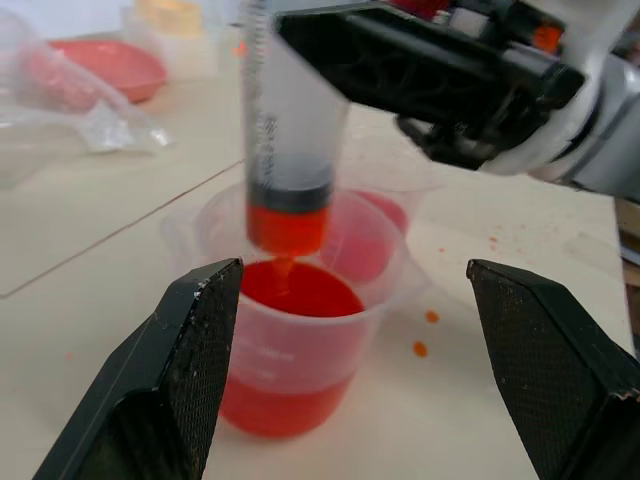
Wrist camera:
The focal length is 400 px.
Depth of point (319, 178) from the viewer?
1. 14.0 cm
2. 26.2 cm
1
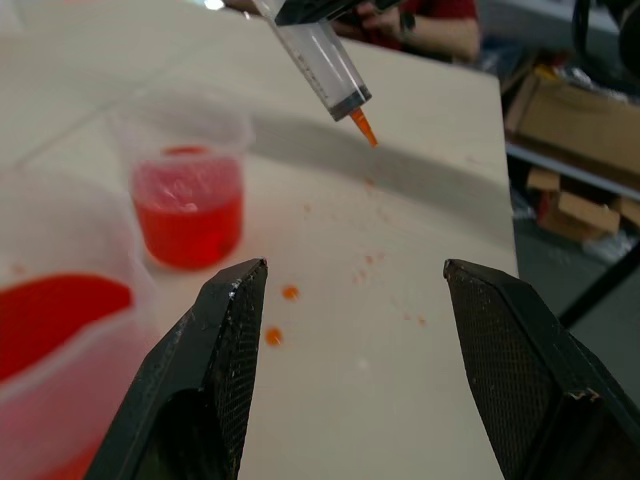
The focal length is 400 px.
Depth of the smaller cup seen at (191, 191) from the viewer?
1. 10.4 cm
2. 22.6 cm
2
